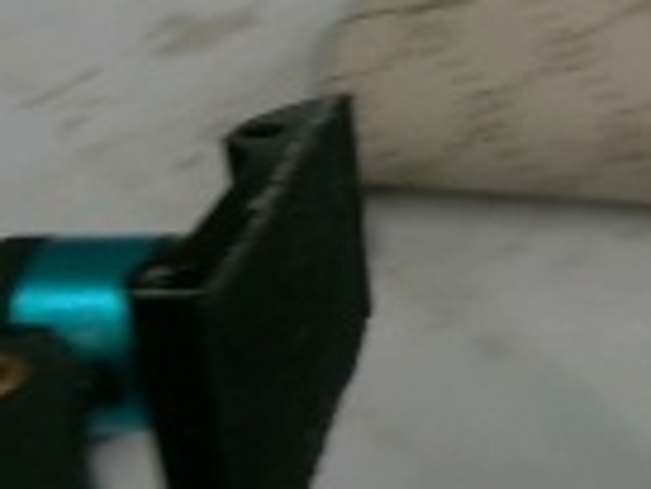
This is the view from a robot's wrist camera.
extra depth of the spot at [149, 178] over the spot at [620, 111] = 0.046 m
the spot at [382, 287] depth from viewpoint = 0.184 m
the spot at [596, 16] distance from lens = 0.170 m
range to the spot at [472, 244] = 0.185 m
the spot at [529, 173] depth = 0.172 m
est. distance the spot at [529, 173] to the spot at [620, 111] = 0.019 m
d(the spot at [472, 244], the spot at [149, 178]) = 0.065 m
